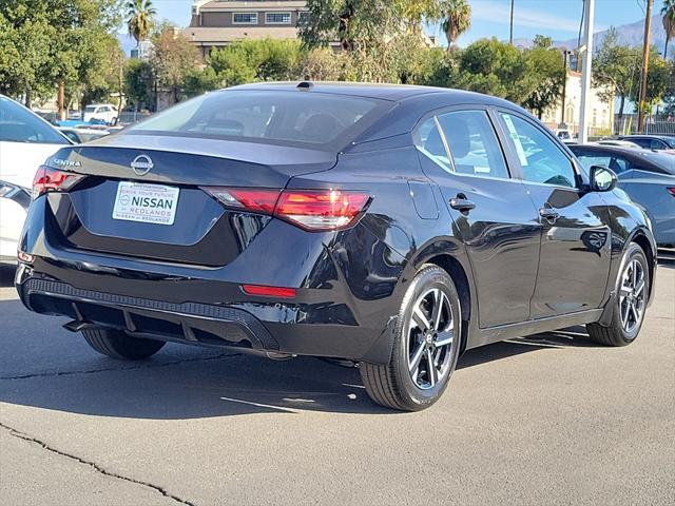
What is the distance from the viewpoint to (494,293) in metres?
5.76

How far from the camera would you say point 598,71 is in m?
79.5

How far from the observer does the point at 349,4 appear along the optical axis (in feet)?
93.7

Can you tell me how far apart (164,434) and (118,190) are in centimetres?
119

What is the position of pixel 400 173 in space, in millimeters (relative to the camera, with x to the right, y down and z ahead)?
(315, -400, 5129)

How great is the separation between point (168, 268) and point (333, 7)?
24467 millimetres

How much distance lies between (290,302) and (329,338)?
0.94 feet

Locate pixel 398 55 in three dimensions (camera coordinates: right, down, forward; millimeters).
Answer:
(1759, -5735, 29641)

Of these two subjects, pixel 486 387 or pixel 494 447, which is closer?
pixel 494 447

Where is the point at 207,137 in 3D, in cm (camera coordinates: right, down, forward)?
(-66, -59, 521)

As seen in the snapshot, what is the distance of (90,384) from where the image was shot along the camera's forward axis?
5723 millimetres

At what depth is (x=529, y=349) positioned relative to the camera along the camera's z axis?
24.2 feet

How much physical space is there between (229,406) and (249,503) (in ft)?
4.66

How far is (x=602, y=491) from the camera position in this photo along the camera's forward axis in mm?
4340

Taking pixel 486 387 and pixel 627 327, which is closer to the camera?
pixel 486 387

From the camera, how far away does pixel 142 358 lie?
6395 mm

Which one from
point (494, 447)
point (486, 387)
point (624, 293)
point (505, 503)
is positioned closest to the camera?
point (505, 503)

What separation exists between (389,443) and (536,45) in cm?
7210

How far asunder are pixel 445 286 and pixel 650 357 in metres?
2.57

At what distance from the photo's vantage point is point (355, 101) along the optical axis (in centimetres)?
561

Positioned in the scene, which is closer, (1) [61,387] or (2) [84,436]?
(2) [84,436]

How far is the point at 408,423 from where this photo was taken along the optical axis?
5199mm

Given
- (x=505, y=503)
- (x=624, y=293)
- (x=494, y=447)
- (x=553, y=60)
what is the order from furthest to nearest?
1. (x=553, y=60)
2. (x=624, y=293)
3. (x=494, y=447)
4. (x=505, y=503)
